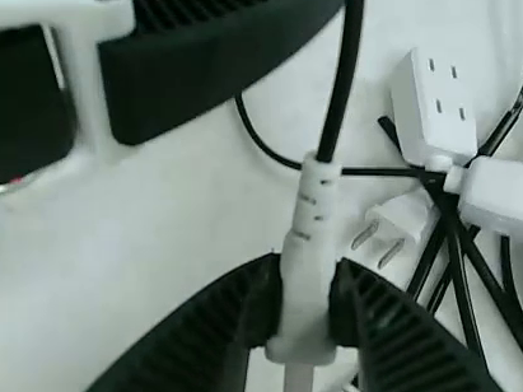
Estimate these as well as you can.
Q: Tell me how wide the white plug seen at (434,120) is.
A: It's about 3.1 cm across.
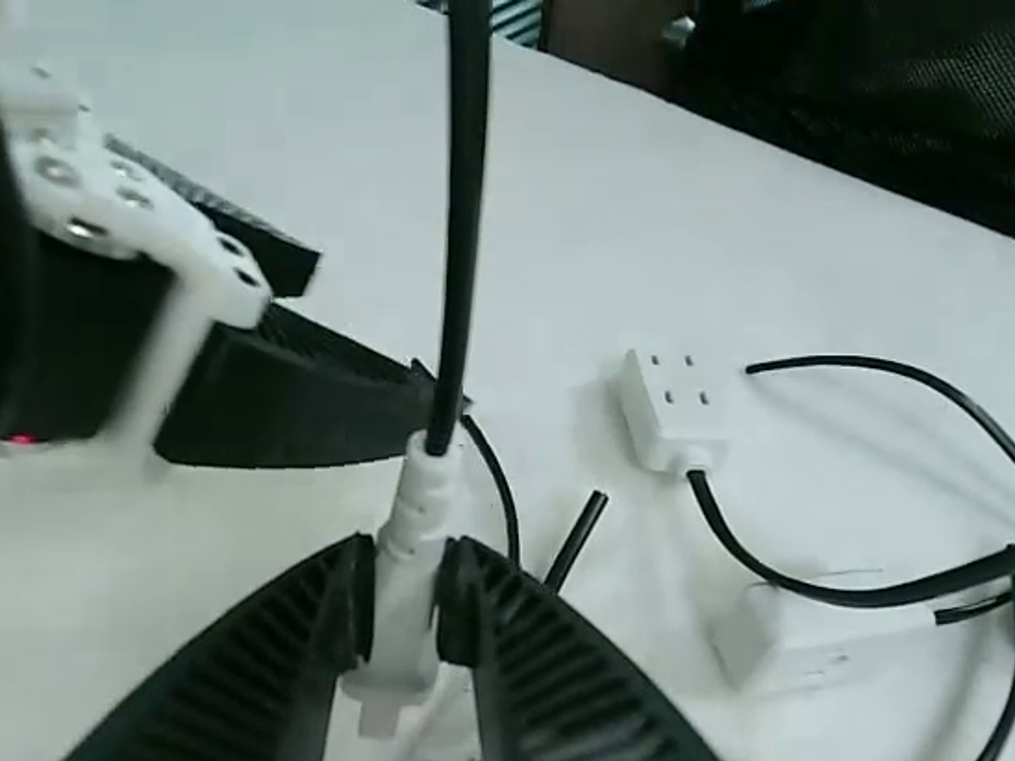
Q: Tell me how wide the plug seen at (669,397) is.
A: It's about 3.2 cm across.
